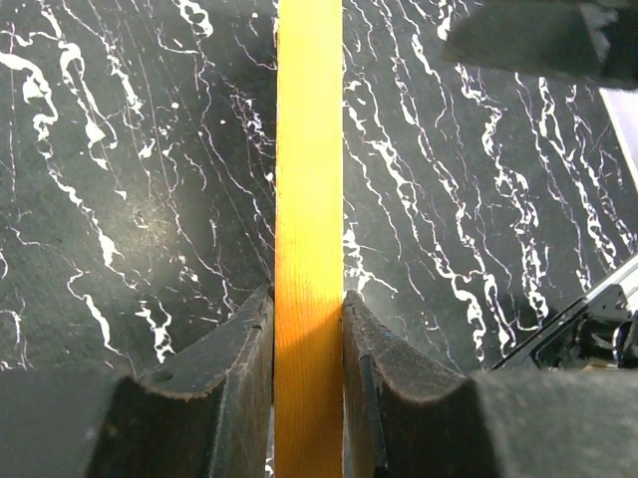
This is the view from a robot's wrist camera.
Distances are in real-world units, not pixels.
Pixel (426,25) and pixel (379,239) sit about 28 centimetres from each other.
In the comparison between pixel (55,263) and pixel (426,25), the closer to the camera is pixel (55,263).
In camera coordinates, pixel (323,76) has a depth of 13 centimetres.
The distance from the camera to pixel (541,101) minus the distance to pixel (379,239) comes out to 11 centimetres.
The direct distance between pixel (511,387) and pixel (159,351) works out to 42 centimetres.
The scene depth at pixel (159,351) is 41 centimetres.
